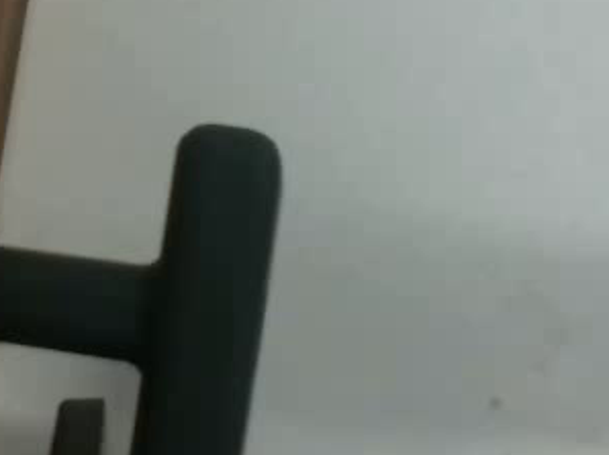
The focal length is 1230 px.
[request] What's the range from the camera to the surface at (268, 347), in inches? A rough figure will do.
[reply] 9 inches
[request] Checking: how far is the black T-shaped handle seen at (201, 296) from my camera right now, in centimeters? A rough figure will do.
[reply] 15 centimeters
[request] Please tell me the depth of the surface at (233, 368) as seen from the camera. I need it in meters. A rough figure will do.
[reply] 0.15 meters
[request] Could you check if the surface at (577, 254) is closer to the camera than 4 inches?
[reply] No
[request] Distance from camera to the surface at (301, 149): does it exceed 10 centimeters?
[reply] Yes
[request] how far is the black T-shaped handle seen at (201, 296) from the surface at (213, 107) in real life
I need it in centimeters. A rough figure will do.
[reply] 10 centimeters
